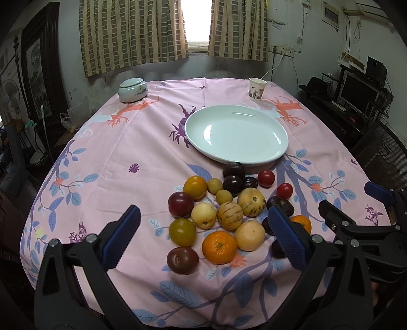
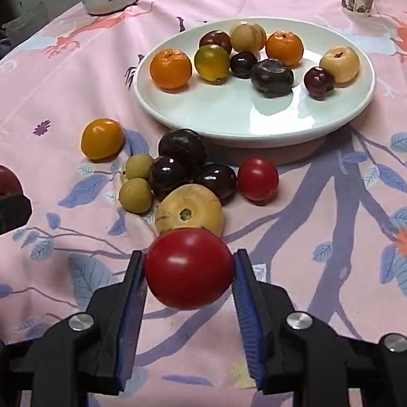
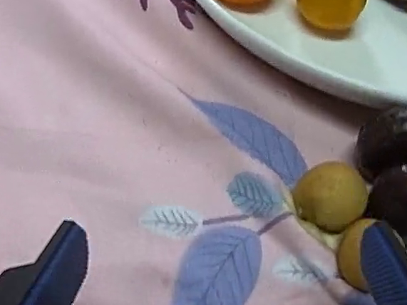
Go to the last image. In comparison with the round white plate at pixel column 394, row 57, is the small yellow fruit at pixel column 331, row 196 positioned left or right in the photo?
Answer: left
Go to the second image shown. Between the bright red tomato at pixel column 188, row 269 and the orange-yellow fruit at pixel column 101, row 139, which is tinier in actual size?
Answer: the bright red tomato
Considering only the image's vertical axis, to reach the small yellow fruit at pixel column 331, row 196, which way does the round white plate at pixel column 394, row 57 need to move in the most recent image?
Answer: down
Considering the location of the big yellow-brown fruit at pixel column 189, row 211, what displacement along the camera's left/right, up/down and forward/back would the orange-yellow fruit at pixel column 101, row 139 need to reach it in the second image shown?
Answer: right 0.081 m; down 0.057 m; back 0.081 m
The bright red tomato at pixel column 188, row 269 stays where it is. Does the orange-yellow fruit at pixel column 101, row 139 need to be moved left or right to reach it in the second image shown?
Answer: right
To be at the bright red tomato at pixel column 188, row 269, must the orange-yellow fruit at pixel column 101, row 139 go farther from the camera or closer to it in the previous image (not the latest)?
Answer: closer
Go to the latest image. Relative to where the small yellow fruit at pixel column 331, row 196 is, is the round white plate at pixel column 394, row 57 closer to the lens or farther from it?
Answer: farther
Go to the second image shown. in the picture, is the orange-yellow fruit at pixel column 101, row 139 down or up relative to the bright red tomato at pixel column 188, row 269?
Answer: up
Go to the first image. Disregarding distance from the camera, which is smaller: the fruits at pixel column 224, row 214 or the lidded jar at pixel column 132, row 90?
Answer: the fruits
